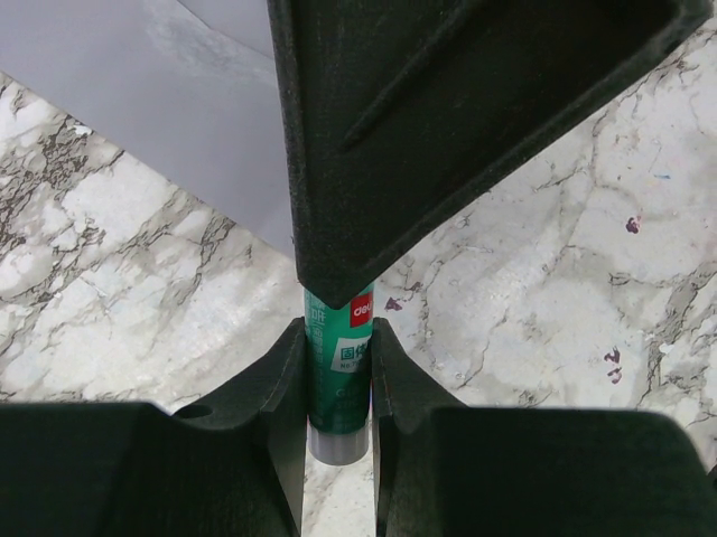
Q: How much distance separates the camera from the point at column 324, row 56 (inches)? Return JSON.
A: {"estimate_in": 2.9}
Q: The point at column 324, row 56 is how far from the point at column 556, row 90 (inches)? Return JSON.
A: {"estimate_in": 1.5}
Q: Which one's nearer, the point at column 505, row 65 or the point at column 577, row 260? Return JSON.
A: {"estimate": "point at column 505, row 65"}
Q: closest to cam between the point at column 673, row 373 and the point at column 364, row 196? Return JSON.
A: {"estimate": "point at column 364, row 196"}
Q: From the camera, how far is the point at column 353, row 167 (inches)? Return JSON.
A: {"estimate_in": 3.3}
Q: Camera-to-point at column 556, row 90 range (inches)? Return JSON.
A: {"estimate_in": 2.7}
Q: How far is the point at column 673, row 373 away from the point at column 577, row 260 (inches)? Return JSON.
A: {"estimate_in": 3.6}
